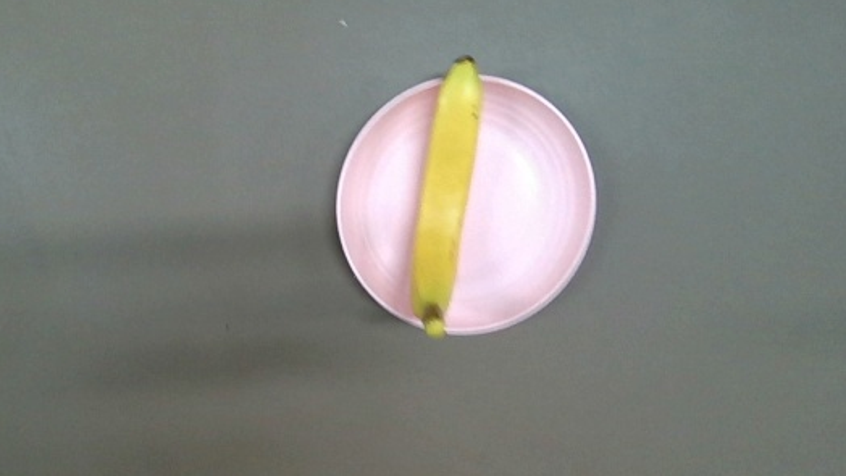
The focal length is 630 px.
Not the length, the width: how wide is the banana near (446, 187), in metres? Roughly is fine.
I'd say 0.04 m.
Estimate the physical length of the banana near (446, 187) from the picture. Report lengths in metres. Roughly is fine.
Looks like 0.20 m.
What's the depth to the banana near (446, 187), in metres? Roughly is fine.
0.46 m or so.
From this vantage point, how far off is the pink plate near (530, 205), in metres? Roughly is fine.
Looks like 0.49 m.
